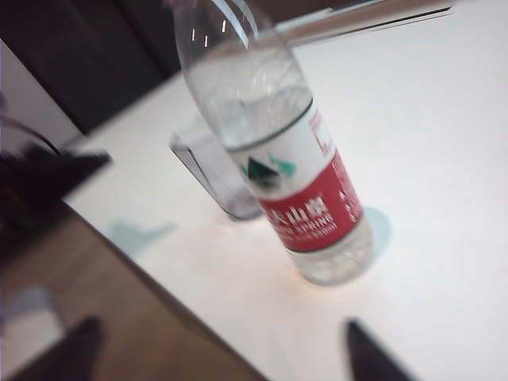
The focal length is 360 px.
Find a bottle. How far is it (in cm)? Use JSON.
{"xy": [251, 93], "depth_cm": 19.3}
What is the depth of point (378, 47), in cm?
56.6
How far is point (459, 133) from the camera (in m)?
0.33
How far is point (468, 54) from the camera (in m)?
0.42
